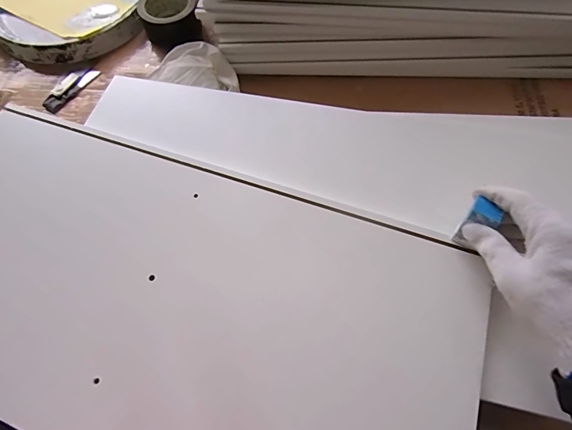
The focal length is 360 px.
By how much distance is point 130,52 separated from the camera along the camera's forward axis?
0.609 metres

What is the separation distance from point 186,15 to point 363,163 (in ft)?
1.232

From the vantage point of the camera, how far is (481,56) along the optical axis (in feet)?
1.768

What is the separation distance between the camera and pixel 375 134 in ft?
1.673

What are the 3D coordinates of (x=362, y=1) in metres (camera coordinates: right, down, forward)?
(0.118, -0.328, 0.540)

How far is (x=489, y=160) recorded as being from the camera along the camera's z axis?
468 mm

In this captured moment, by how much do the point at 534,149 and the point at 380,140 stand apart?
0.182 m

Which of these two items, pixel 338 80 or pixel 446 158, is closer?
pixel 446 158

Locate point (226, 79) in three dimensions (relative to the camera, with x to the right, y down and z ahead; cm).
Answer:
(-9.3, -21.1, 55.2)

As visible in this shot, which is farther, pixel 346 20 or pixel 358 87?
pixel 358 87

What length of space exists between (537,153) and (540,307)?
0.244 m

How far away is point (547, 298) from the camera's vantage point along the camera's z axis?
0.268 meters

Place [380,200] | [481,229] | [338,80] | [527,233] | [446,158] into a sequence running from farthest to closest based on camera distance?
[338,80] > [380,200] > [446,158] > [481,229] > [527,233]

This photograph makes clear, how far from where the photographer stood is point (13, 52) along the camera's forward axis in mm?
573

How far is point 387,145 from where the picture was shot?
0.515m

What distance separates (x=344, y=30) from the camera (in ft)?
1.846

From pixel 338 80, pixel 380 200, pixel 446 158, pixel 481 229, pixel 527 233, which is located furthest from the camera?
pixel 338 80

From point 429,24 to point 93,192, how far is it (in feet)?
1.796

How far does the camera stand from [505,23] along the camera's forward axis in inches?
20.01

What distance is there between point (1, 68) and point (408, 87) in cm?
68.1

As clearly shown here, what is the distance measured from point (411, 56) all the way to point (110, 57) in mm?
500

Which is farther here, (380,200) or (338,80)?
(338,80)

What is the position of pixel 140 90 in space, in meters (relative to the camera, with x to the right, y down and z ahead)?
(-0.188, -0.161, 0.457)
